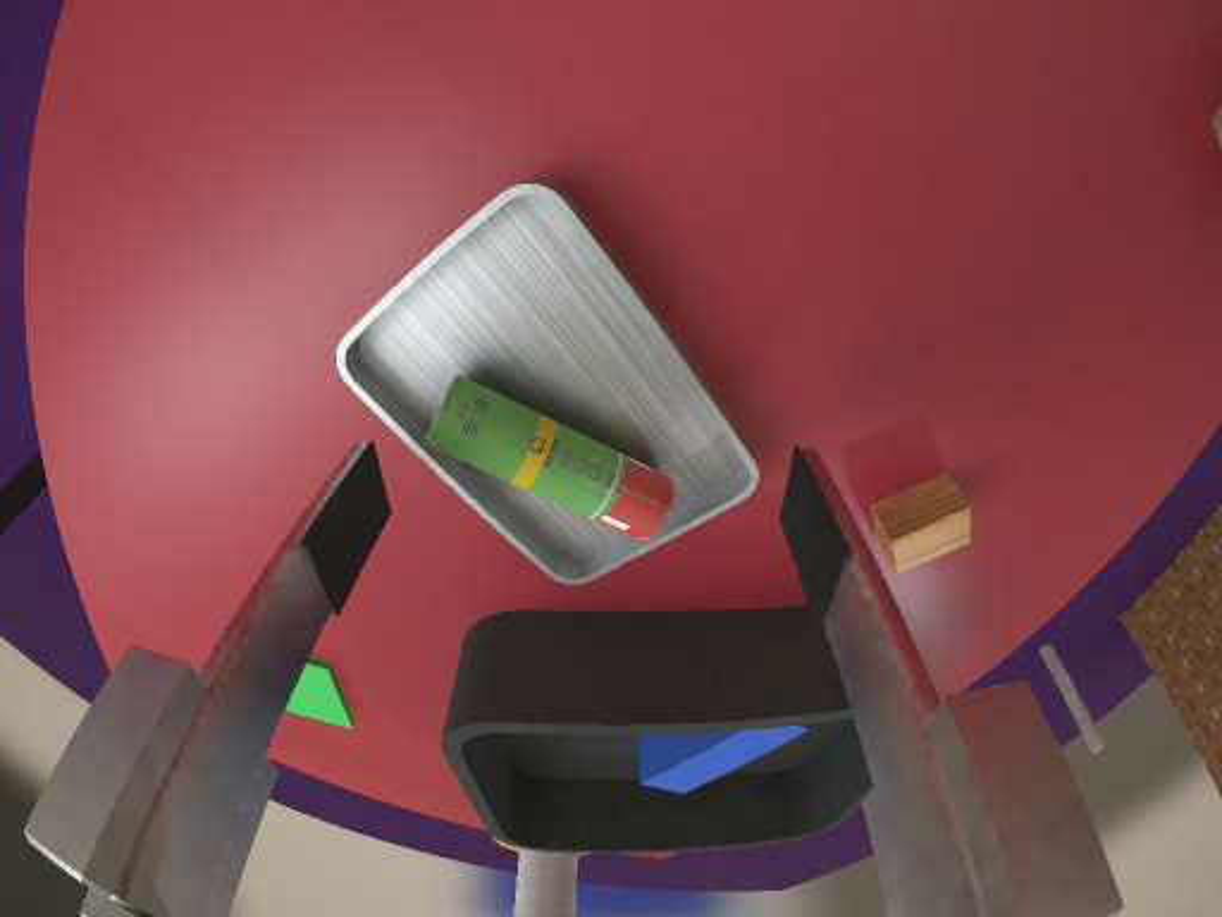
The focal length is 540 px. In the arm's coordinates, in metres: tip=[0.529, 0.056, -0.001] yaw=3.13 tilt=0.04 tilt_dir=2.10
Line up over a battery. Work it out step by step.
Battery: pixel (550, 459)
Spot straight below the gripper: (582, 451)
Gap right in the picture ~ -0.008 m
Gap up in the picture ~ 0.001 m
Picture right, in the arm's axes = (cos(yaw), sin(yaw)) = (cos(3.13), sin(3.13)) = (-1.000, 0.012)
Picture up, in the arm's axes = (-sin(yaw), cos(yaw)) = (-0.012, -1.000)
Move = gap right * picture right + gap up * picture up = -0.008 * (-1.000, 0.012) + 0.001 * (-0.012, -1.000) = (0.008, -0.001) m
New position = tip + move = (0.529, 0.056) + (0.008, -0.001) = (0.537, 0.055) m
Distance to move = sqrt(0.008**2 + (-0.001)**2) = 0.008 m
Lined up before moving (within 0.02 m)? 0.008 < 0.02, so yes
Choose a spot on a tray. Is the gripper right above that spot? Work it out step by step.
Tray: pixel (552, 361)
Spot straight below the gripper: (582, 451)
Gap right in the picture ~ -0.008 m
Gap up in the picture ~ 0.020 m
Picture right, in the arm's axes = (cos(yaw), sin(yaw)) = (cos(3.13), sin(3.13)) = (-1.000, 0.012)
Picture up, in the arm's axes = (-sin(yaw), cos(yaw)) = (-0.012, -1.000)
Move = gap right * picture right + gap up * picture up = -0.008 * (-1.000, 0.012) + 0.020 * (-0.012, -1.000) = (0.008, -0.020) m
New position = tip + move = (0.529, 0.056) + (0.008, -0.020) = (0.537, 0.036) m
Distance to move = sqrt(0.008**2 + (-0.020)**2) = 0.022 m
Lined up (within 0.02 m)? 0.022 >= 0.02, so no
